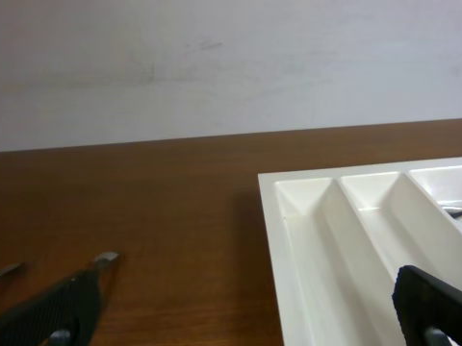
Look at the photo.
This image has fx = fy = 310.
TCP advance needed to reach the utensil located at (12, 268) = 0.19 m.
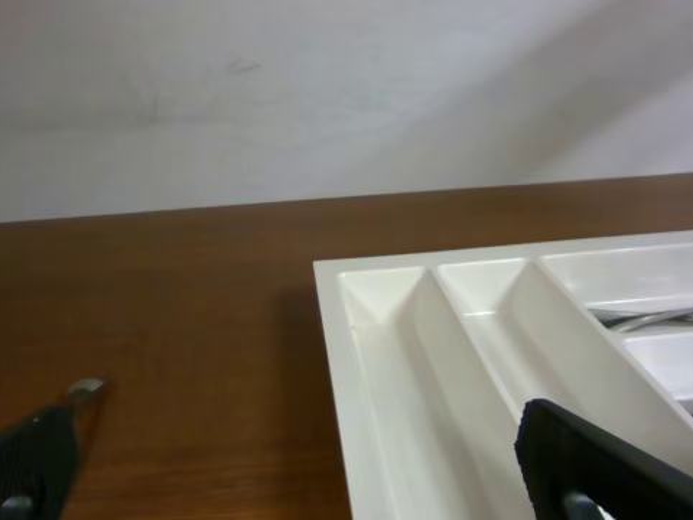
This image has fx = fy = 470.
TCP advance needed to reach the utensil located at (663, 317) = 0.24 m.
